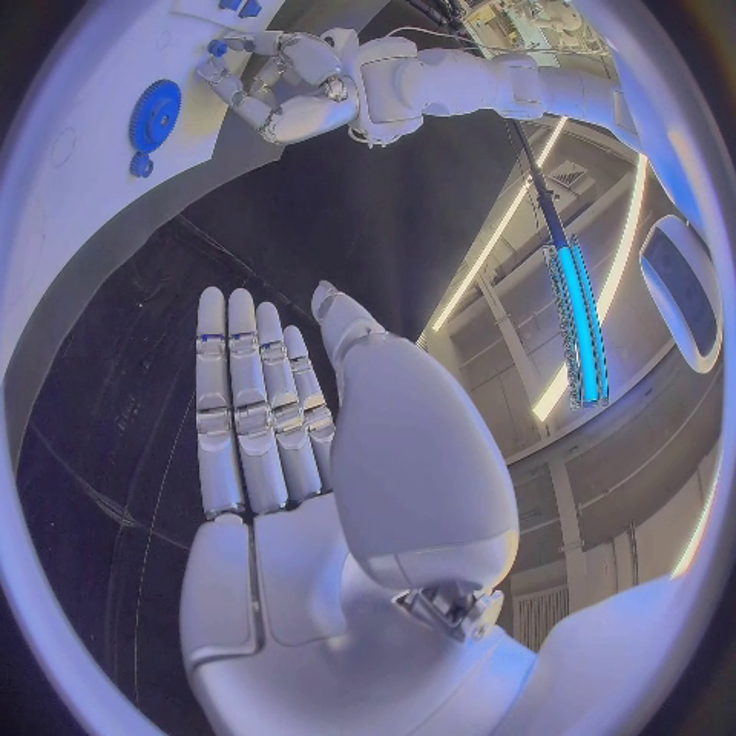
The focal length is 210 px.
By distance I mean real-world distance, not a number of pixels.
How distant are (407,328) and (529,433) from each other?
6.716ft

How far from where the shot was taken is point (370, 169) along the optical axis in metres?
0.661

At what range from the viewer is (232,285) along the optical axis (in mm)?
701

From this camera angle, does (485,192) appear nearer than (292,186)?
No

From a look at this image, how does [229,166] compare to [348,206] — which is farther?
[348,206]

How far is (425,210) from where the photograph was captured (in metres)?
0.824

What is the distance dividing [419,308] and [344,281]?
0.492 meters

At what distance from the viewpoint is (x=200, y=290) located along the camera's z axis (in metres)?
0.586

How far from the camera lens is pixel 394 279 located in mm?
1020

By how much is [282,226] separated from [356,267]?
0.365 metres

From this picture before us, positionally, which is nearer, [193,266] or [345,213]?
[193,266]

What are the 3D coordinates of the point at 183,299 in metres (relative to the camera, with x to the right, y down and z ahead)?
(-0.595, -0.183, 0.530)

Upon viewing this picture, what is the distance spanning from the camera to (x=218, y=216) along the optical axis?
0.578m

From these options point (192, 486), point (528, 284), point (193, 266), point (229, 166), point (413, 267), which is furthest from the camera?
point (528, 284)

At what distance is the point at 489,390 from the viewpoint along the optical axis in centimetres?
246.8

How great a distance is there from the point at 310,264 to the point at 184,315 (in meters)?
0.528

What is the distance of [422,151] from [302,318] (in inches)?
31.65

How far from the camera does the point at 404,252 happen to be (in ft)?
3.062

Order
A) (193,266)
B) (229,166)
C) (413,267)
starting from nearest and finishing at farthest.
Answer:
(229,166), (193,266), (413,267)

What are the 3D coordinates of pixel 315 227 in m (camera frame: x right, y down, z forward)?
(-0.184, -0.453, 0.753)

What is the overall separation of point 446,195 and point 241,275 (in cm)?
96.2

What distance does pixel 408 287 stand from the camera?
1.072 metres

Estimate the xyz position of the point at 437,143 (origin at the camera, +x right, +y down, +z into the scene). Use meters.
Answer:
(0.325, -0.756, 0.637)
